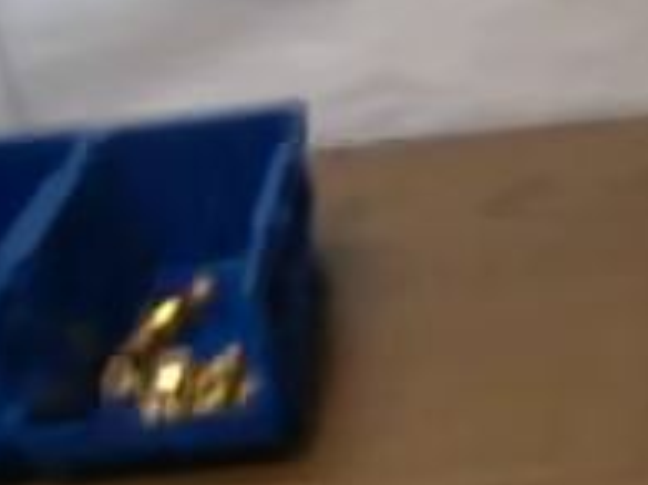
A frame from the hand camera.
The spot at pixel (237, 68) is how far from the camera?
Roughly 0.584 metres.
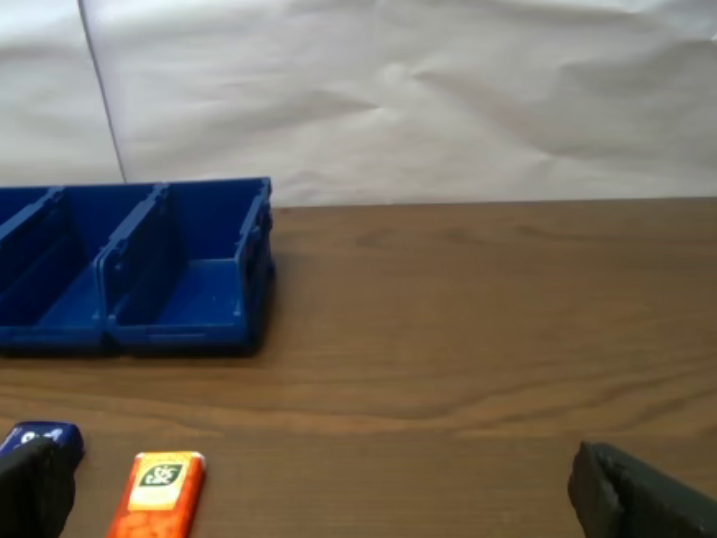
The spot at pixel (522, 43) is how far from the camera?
Roughly 0.484 metres.
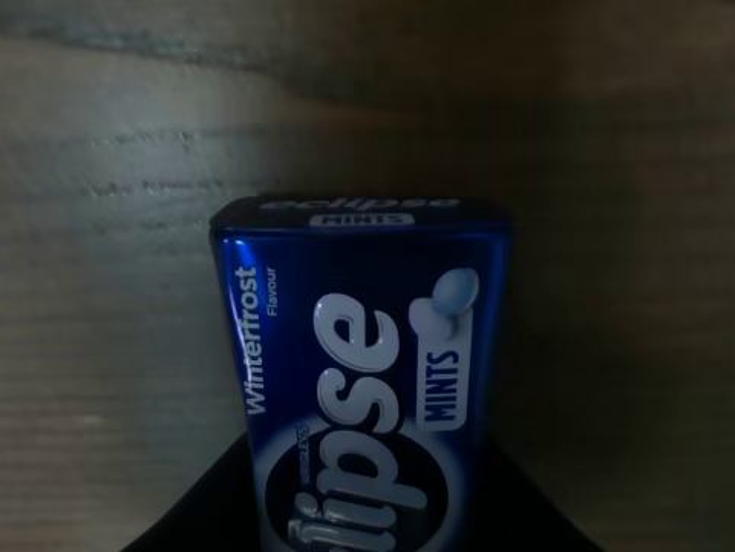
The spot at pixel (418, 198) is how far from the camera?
Roughly 0.077 metres.
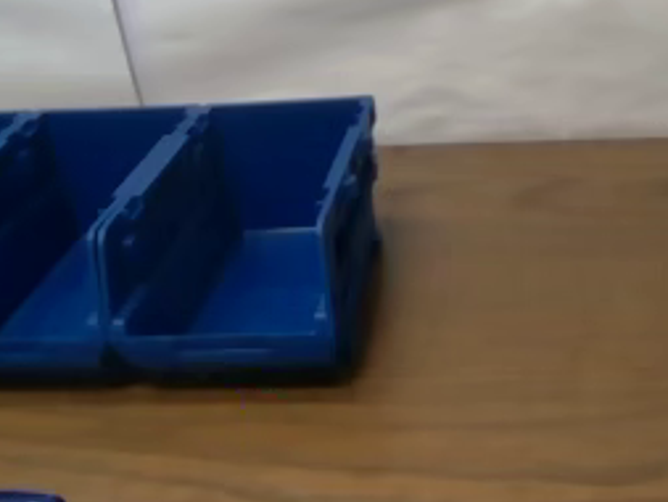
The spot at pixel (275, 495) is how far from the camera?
Roughly 0.341 metres.
